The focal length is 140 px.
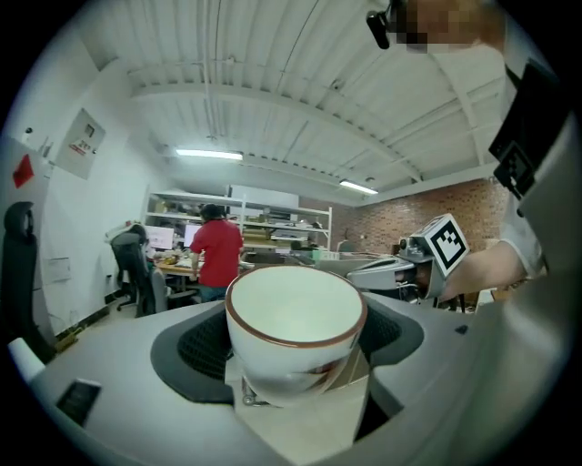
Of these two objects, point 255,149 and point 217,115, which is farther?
point 255,149

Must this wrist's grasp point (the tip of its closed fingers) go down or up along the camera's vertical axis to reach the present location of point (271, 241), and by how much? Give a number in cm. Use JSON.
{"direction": "down", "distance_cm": 17.7}

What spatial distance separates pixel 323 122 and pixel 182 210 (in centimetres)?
342.6

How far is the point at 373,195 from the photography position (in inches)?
156.06

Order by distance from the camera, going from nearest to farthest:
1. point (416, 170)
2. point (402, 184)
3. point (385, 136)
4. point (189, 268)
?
point (189, 268) < point (385, 136) < point (416, 170) < point (402, 184)

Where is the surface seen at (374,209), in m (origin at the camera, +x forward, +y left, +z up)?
(3.968, -2.563, 0.636)

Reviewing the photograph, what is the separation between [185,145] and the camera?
6.769ft

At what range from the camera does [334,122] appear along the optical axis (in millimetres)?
1540

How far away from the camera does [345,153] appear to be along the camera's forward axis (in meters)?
2.409

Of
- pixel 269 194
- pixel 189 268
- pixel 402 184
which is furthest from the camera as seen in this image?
pixel 269 194

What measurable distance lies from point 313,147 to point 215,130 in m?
1.760

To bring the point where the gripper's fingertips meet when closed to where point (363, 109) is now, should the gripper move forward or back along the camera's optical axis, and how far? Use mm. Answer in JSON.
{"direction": "forward", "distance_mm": 1245}

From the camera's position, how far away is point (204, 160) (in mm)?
2680

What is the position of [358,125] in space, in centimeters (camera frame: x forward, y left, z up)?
(164.9, -98.0, 157.3)

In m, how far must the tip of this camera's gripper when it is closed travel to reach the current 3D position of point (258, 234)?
2.485

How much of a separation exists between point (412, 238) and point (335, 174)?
11.680 feet

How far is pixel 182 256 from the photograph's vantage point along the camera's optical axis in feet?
5.141

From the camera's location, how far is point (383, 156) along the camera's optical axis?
2.008m

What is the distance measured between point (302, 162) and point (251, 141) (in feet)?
3.923

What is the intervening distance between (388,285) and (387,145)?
112.04 inches

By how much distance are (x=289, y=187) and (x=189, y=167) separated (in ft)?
8.339

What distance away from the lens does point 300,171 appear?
3084mm

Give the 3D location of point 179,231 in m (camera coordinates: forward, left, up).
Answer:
(2.476, 2.468, -0.040)

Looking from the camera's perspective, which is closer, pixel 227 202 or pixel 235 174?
pixel 227 202

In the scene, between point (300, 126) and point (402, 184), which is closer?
point (300, 126)

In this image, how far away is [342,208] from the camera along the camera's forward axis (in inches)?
206.30

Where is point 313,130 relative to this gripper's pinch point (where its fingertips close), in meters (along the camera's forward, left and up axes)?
(1.789, -0.308, 1.637)
